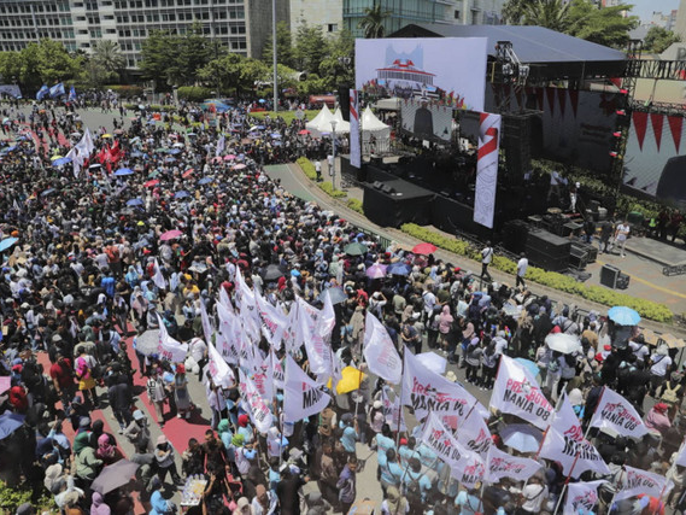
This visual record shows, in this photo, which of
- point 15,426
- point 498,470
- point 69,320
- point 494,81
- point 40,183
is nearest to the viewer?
point 498,470

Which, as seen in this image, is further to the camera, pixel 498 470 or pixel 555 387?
pixel 555 387

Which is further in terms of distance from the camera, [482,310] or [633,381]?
[482,310]

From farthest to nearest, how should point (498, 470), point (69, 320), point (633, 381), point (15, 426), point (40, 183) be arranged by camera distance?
point (40, 183)
point (69, 320)
point (633, 381)
point (15, 426)
point (498, 470)

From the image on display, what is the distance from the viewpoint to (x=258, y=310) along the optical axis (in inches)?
485

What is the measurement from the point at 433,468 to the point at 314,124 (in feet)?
96.7

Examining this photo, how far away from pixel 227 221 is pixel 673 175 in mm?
18661

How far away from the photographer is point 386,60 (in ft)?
83.4

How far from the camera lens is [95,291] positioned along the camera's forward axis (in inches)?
564

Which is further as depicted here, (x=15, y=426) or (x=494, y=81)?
(x=494, y=81)

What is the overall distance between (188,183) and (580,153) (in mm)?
21389

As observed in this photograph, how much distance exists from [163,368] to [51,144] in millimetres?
36110

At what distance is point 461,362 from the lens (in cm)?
1334

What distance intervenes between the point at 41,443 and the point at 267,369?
151 inches

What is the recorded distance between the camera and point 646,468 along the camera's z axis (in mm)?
8983

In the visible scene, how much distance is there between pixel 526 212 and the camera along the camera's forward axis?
22.5m

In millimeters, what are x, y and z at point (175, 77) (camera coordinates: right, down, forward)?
(-22726, -24395, 73922)

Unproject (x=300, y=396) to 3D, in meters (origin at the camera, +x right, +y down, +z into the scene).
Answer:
(-0.66, 2.18, 8.51)

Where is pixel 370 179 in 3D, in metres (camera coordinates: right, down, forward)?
(1.59, -4.46, 30.65)

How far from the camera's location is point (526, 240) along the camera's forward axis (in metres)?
20.3

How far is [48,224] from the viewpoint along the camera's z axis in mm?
20729

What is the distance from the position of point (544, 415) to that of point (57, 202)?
76.0 feet

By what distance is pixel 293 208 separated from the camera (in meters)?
22.2
